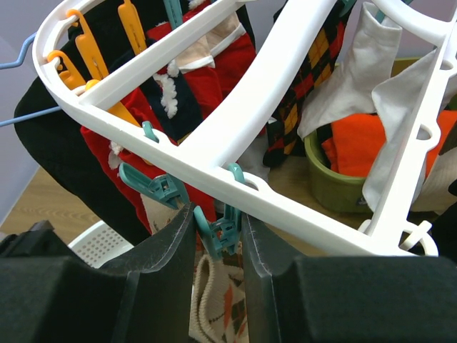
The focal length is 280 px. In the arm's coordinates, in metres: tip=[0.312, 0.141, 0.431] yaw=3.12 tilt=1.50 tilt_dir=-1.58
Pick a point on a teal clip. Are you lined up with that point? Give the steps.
Teal clip: at (229, 224)
Where the gripper would land if lowered straight down: (219, 210)
Error right in the picture ≈ 0.006 m
Error up in the picture ≈ -0.011 m
Picture right, in the arm's axes = (cos(yaw), sin(yaw)) = (cos(3.12), sin(3.12)) = (-1.000, 0.022)
Picture up, in the arm's axes = (-sin(yaw), cos(yaw)) = (-0.022, -1.000)
Move = error right × picture right + error up × picture up = 0.006 × (-1.000, 0.022) + (-0.011) × (-0.022, -1.000) = (-0.006, 0.011) m
Goal = tip + move = (0.312, 0.141) + (-0.006, 0.011) = (0.306, 0.152) m
Distance to move = √((-0.006)² + 0.011²) = 0.013 m
Lined up (within 0.02 m)? 0.013 < 0.02, so yes
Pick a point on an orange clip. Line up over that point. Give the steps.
Orange clip: at (86, 43)
Where the gripper would land if lowered straight down: (219, 210)
Error right in the picture ≈ -0.114 m
Error up in the picture ≈ 0.162 m
Picture right, in the arm's axes = (cos(yaw), sin(yaw)) = (cos(3.12), sin(3.12)) = (-1.000, 0.022)
Picture up, in the arm's axes = (-sin(yaw), cos(yaw)) = (-0.022, -1.000)
Move = error right × picture right + error up × picture up = -0.114 × (-1.000, 0.022) + 0.162 × (-0.022, -1.000) = (0.110, -0.165) m
Goal = tip + move = (0.312, 0.141) + (0.110, -0.165) = (0.422, -0.024) m
Distance to move = √(0.110² + (-0.165)²) = 0.198 m
Lined up already (within 0.02 m)? 0.198 ≥ 0.02, so no
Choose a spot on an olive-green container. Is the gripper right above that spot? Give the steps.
Olive-green container: at (337, 191)
Where the gripper would land if lowered straight down: (219, 210)
Error right in the picture ≈ 0.131 m
Error up in the picture ≈ 0.174 m
Picture right, in the arm's axes = (cos(yaw), sin(yaw)) = (cos(3.12), sin(3.12)) = (-1.000, 0.022)
Picture up, in the arm's axes = (-sin(yaw), cos(yaw)) = (-0.022, -1.000)
Move = error right × picture right + error up × picture up = 0.131 × (-1.000, 0.022) + 0.174 × (-0.022, -1.000) = (-0.135, -0.171) m
Goal = tip + move = (0.312, 0.141) + (-0.135, -0.171) = (0.177, -0.030) m
Distance to move = √((-0.135)² + (-0.171)²) = 0.218 m
Lined up (within 0.02 m)? 0.218 ≥ 0.02, so no
